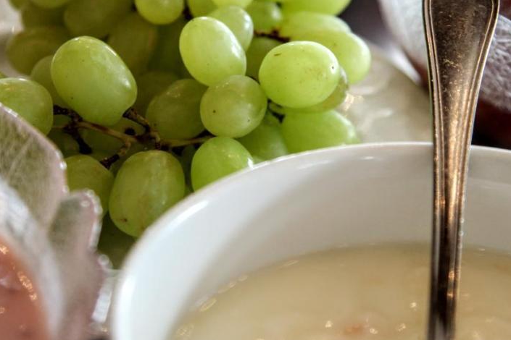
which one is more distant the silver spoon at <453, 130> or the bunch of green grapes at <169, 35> I think the bunch of green grapes.
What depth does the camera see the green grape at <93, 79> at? 46.6 cm from the camera.
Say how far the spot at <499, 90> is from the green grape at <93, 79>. It's about 12.8 cm.
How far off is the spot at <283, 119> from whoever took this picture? Depth: 49.7 cm.
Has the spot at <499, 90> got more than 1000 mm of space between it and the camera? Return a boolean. false
